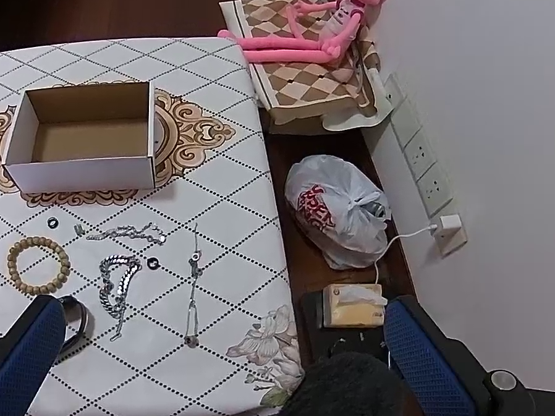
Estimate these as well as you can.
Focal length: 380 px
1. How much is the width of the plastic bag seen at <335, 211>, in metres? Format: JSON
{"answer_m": 0.199}
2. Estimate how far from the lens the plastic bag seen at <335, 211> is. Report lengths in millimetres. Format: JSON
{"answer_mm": 782}
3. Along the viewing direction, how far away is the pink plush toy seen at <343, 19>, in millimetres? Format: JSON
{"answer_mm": 864}
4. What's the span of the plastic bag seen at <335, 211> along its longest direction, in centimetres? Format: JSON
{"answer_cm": 31.2}
